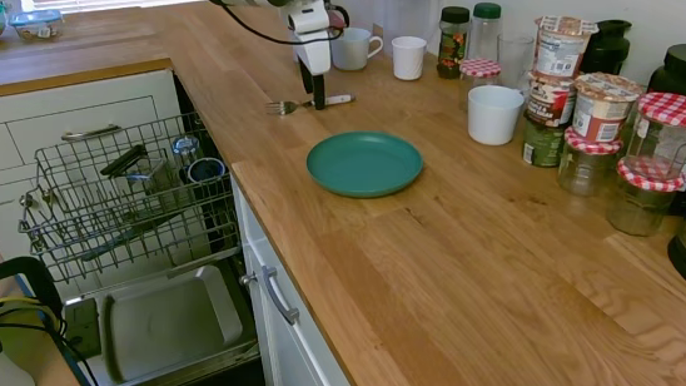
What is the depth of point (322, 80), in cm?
95.1
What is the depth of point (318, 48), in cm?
87.4
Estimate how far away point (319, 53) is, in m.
0.879
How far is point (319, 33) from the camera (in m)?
0.873
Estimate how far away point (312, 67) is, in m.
0.886
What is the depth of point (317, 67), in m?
0.888
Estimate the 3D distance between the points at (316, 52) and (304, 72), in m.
0.165
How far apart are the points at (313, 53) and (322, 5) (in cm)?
9.3
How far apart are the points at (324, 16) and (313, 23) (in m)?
0.025
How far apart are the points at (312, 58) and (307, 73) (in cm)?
16.3
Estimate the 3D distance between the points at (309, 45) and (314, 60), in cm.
2.8
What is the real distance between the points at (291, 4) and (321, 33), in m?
0.077
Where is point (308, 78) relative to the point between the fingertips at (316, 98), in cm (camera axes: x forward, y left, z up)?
1.4, 1.7, 4.5
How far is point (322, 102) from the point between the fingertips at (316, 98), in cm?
5.1
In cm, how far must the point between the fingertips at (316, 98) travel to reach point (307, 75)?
5.4
